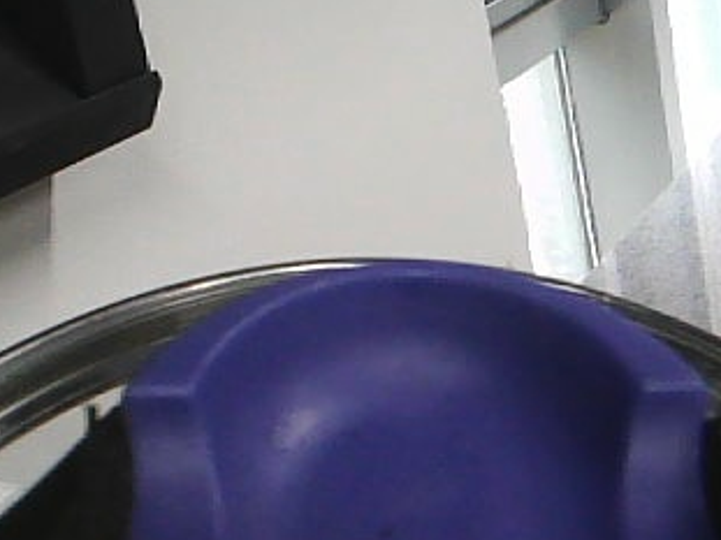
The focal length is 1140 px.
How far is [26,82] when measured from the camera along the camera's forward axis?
432 millimetres

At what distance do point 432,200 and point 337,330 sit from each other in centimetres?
61.4

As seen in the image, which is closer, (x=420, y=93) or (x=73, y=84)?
(x=73, y=84)

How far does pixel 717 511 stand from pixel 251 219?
1.613 ft

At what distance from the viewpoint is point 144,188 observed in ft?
1.726

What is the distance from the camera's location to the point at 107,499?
98mm

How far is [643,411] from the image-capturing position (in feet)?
0.349

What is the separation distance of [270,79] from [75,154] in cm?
17.1

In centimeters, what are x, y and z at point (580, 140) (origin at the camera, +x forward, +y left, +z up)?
(184.0, -36.0, 21.2)

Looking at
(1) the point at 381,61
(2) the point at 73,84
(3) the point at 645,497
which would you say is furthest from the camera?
(1) the point at 381,61

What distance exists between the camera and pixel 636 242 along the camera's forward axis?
984 mm

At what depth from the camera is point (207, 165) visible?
55.5 centimetres

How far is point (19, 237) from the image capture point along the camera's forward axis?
18.77 inches

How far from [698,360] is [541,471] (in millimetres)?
115

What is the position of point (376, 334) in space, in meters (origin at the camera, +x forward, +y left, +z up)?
(0.118, -0.002, -0.007)

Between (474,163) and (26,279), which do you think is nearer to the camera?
(26,279)

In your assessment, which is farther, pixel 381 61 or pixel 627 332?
pixel 381 61

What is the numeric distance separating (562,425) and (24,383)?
122mm

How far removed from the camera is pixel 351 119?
64.6 centimetres

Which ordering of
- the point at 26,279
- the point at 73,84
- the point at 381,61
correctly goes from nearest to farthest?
the point at 73,84 → the point at 26,279 → the point at 381,61

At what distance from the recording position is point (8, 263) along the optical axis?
1.552 ft

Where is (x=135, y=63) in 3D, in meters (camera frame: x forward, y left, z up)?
(0.449, 0.088, 0.081)
